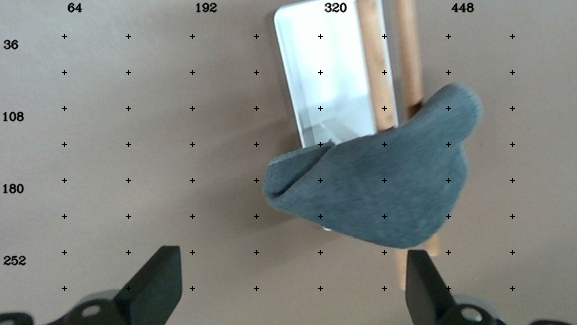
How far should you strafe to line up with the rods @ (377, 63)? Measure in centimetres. right by 4.9 centimetres
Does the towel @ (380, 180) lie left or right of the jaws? right
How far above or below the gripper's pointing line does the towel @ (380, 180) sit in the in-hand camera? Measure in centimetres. up by 1.4 centimetres
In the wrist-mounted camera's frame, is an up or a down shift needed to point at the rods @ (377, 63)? up
